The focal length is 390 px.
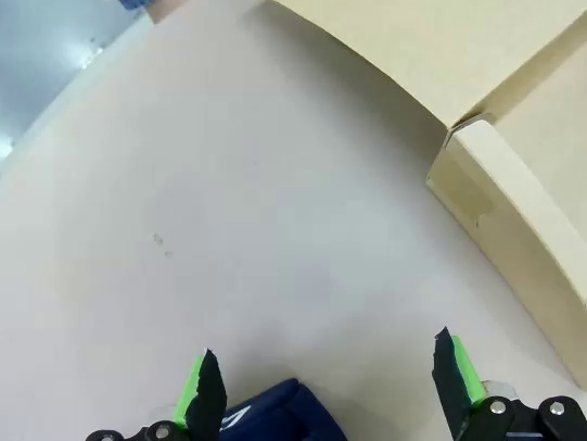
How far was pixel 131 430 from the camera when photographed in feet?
0.81

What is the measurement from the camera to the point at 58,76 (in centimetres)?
136.0

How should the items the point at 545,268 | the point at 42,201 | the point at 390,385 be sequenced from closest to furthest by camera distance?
1. the point at 545,268
2. the point at 390,385
3. the point at 42,201

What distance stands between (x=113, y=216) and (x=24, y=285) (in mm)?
113

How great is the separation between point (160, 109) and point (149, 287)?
13.6 centimetres

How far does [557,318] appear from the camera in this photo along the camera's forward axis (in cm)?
17.9

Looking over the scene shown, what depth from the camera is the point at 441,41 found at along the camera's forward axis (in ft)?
0.58

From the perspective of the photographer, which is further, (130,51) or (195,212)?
(130,51)

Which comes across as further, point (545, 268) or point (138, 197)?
point (138, 197)

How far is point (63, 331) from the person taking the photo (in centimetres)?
26.9

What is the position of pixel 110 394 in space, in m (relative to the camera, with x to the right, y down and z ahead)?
(-0.138, 0.130, 0.254)

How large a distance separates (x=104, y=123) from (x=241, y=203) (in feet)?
0.47

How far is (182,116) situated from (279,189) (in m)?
0.10

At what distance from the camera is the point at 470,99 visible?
0.532 feet

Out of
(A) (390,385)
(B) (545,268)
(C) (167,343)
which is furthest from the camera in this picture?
(C) (167,343)

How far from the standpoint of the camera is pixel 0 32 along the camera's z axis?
134.9cm

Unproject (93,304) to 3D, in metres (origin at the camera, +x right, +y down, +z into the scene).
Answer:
(-0.152, 0.063, 0.268)

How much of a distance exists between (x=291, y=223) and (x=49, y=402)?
0.25 meters

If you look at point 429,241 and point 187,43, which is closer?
point 429,241

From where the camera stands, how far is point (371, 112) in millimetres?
259

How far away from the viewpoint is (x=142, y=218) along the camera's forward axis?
0.27 m

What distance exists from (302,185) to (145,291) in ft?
0.44

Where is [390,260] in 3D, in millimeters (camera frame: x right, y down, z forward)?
(61, 25, 241)
